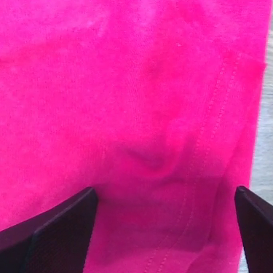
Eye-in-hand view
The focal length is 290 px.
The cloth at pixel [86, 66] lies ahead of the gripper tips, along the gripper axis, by 43 mm.
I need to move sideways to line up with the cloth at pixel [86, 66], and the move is 37 mm to the left.
